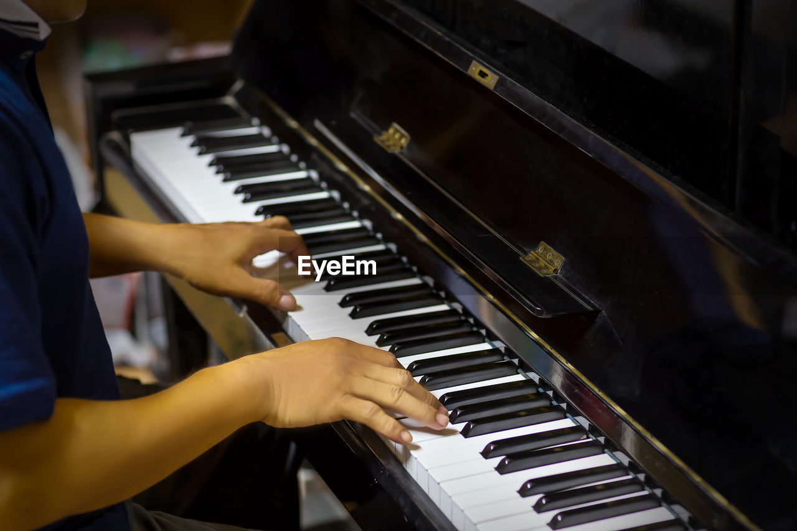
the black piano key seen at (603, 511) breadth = 12 millimeters
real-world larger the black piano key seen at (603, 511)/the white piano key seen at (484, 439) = the white piano key
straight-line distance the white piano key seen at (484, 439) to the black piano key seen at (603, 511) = 119 millimeters
